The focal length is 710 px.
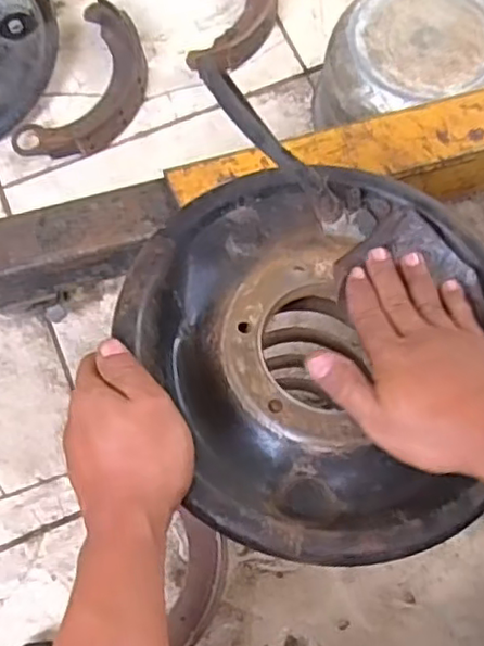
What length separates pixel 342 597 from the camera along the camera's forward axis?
68.4cm

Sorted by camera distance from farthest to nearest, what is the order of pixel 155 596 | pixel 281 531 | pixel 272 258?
pixel 272 258, pixel 281 531, pixel 155 596

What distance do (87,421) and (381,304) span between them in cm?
19.7

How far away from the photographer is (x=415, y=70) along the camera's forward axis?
0.750 meters

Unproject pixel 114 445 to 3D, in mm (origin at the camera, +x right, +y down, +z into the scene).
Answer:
(-69, 66, 387)

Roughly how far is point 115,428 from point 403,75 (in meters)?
0.532

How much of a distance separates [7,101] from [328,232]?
54.9cm

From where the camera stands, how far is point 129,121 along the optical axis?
89.1 cm

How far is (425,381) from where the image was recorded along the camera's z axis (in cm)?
39.0

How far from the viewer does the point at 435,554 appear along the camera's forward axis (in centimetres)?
69.6

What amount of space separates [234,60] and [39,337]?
16.23 inches

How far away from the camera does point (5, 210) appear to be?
86.5cm

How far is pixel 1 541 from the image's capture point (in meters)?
0.730

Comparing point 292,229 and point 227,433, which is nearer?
point 227,433

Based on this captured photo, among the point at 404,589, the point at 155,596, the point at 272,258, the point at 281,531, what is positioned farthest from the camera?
the point at 404,589

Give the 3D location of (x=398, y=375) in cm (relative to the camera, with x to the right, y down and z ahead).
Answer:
(8.9, 3.0, 40.2)

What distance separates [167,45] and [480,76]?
408 millimetres

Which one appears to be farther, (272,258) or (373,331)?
(272,258)

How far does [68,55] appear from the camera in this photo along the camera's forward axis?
931 mm

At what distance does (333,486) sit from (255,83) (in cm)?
61.8

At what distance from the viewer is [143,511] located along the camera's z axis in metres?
0.362

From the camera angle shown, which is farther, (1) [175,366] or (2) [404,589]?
(2) [404,589]

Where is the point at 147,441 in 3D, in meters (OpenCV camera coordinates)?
(-0.051, 0.064, 0.386)
